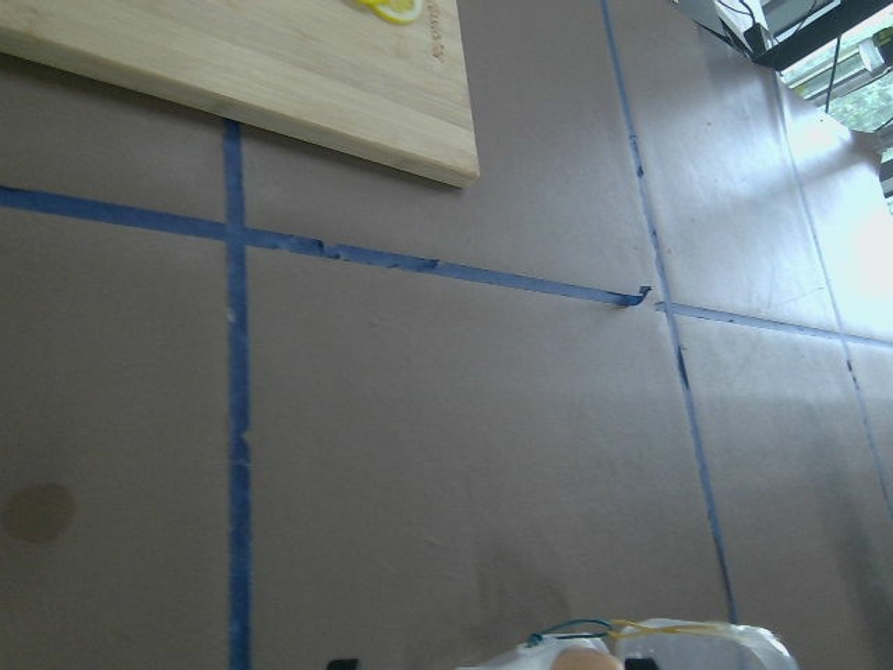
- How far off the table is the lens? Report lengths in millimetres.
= 296
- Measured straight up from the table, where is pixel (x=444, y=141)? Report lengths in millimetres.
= 16
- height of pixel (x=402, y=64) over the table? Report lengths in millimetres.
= 16
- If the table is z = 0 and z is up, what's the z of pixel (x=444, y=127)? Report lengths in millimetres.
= 16
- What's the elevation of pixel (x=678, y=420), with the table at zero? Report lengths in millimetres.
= 0
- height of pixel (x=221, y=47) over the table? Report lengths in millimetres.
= 16
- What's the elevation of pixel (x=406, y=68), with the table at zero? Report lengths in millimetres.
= 16
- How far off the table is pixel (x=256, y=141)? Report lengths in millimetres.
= 0
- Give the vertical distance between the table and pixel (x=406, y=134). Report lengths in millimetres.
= 16
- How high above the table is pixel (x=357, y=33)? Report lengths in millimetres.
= 17
